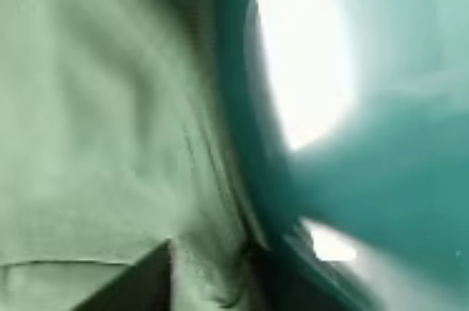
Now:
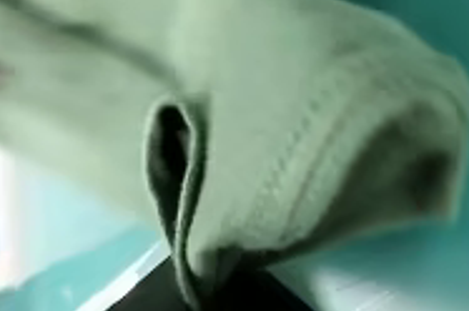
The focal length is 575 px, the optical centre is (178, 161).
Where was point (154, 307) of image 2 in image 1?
on the gripper
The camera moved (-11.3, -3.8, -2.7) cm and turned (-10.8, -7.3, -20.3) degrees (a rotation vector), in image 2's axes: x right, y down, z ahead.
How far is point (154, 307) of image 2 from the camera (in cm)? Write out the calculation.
Match in image 1: it moves with the camera, so can't triangulate
Depth by eye ≈ 14.2 cm
